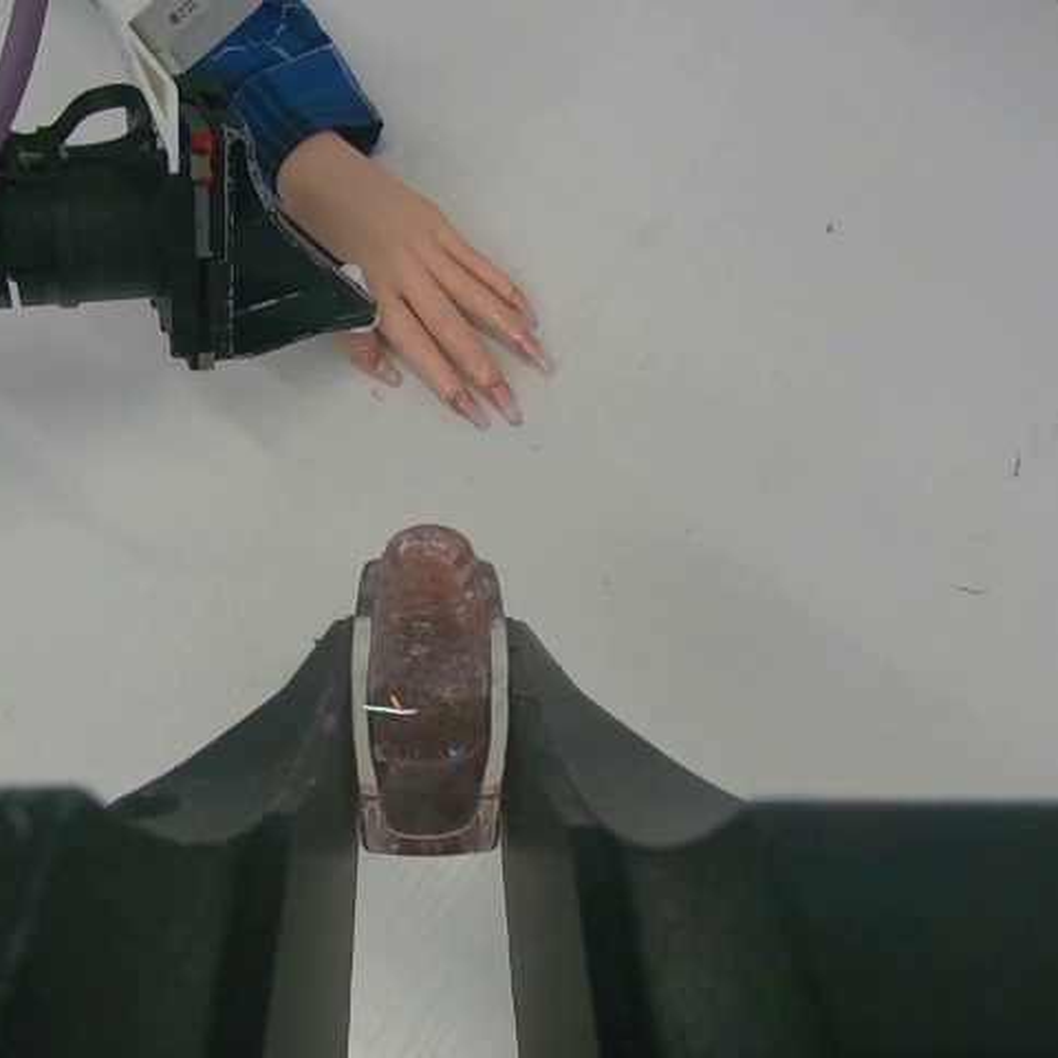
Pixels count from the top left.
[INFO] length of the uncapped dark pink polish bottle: 0.05 metres
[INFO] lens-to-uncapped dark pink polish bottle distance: 0.11 metres
